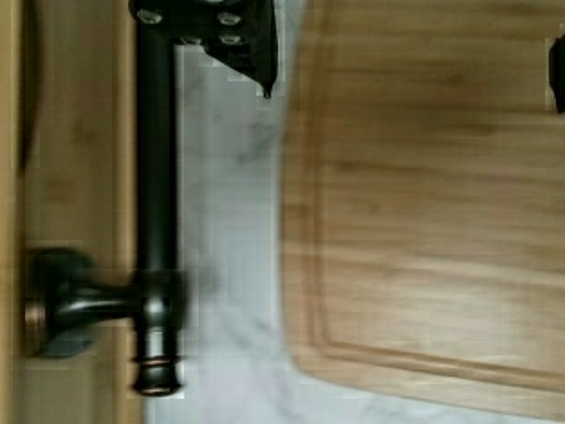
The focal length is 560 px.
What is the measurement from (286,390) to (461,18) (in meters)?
0.240

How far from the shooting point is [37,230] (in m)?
0.256

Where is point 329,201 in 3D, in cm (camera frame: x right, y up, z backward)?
(2.7, 0.6, -32.2)

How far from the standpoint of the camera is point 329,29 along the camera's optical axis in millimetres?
334

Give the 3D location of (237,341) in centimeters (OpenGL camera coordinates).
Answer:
(-2.7, -7.9, -34.0)

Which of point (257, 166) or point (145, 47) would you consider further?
point (257, 166)

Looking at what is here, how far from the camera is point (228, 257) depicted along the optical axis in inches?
13.69

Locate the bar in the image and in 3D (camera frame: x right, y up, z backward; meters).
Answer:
[152,174], at (-0.062, 0.018, -0.269)

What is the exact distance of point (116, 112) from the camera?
33.8 centimetres

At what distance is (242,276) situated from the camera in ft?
1.130

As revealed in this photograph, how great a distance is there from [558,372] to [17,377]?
0.259 metres

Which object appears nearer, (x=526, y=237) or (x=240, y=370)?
(x=526, y=237)

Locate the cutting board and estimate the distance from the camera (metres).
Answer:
(488, 221), 0.303 metres

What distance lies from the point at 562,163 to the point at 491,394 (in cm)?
13.0

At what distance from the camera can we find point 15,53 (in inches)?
9.48

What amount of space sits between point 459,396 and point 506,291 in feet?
0.202

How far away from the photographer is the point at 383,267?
311mm

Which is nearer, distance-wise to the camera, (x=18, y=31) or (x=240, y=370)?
(x=18, y=31)

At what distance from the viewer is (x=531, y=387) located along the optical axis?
29.1cm
